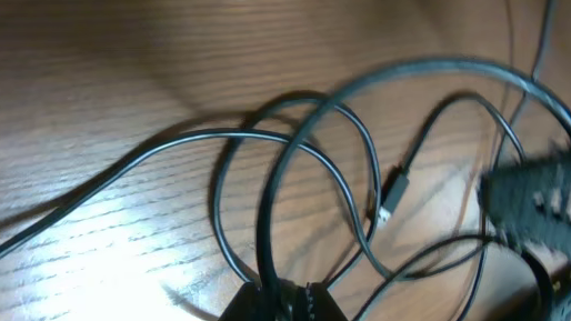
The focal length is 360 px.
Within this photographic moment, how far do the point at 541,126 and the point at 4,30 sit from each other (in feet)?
1.359

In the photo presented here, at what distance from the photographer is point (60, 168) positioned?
0.148m

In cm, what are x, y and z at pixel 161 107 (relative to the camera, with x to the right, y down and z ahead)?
(-5.6, -2.4, 16.4)

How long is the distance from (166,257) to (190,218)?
23 mm

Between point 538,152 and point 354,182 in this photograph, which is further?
point 538,152

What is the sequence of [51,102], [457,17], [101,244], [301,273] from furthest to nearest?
[457,17], [301,273], [101,244], [51,102]

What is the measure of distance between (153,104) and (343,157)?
11.8cm

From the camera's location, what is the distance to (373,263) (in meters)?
0.261

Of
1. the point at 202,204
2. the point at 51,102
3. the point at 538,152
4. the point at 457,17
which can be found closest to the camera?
the point at 51,102

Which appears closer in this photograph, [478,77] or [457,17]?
[457,17]

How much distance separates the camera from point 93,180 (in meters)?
0.155

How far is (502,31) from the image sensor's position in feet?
0.938

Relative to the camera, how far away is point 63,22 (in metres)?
0.139

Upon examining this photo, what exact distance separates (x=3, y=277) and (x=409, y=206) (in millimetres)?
245

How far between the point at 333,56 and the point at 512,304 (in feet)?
1.243

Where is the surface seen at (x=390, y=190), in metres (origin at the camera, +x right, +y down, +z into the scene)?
(0.072, 0.021, 0.248)

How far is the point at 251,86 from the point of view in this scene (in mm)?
185

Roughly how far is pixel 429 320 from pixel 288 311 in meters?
0.297

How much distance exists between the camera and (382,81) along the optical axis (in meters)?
0.231

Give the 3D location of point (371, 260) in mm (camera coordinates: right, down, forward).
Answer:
(62, 72, 258)

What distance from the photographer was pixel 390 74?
0.755ft

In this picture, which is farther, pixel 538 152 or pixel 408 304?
pixel 538 152

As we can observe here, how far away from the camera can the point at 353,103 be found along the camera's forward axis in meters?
0.223
